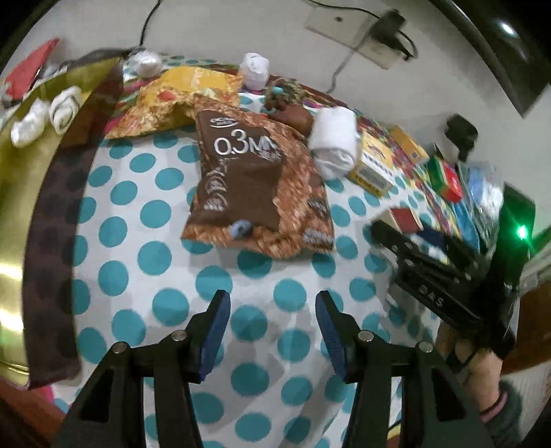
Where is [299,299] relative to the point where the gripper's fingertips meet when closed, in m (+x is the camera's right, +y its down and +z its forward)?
(0.020, 0.010, 0.016)

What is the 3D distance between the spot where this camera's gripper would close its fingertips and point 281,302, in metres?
0.016

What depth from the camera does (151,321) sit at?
10.9 centimetres

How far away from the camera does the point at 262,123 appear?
0.162m

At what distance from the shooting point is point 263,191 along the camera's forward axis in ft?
0.424

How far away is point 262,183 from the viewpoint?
0.130m

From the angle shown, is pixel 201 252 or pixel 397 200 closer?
pixel 201 252

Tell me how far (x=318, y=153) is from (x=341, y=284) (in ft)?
0.397

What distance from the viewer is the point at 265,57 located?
0.926 feet

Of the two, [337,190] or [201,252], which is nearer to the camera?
[201,252]

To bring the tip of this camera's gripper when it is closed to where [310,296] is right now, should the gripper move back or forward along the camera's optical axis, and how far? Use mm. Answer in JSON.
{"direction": "forward", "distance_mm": 20}

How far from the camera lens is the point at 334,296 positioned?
6.15 inches

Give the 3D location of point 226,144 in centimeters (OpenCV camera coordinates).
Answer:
(-2.9, -6.0, 12.5)

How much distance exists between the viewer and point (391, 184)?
208mm

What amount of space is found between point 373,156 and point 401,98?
25.5 cm

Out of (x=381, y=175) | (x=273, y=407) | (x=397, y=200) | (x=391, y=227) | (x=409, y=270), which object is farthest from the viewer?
(x=397, y=200)

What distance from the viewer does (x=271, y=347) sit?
126mm

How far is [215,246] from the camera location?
14.4 cm

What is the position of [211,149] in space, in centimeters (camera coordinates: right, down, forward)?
(-3.9, -5.6, 12.3)

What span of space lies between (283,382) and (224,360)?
0.042 metres

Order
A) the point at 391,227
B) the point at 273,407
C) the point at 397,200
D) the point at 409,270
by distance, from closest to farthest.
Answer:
the point at 273,407 < the point at 409,270 < the point at 391,227 < the point at 397,200

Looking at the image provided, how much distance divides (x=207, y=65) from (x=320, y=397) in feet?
1.513

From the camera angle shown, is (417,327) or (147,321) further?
(417,327)

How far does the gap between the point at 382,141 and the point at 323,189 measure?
0.258 m

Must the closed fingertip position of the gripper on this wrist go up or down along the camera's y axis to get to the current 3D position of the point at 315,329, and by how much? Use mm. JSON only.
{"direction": "down", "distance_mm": 31}

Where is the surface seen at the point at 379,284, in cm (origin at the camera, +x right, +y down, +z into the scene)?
(10.0, 4.3, 17.6)

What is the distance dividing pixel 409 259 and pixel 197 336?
156mm
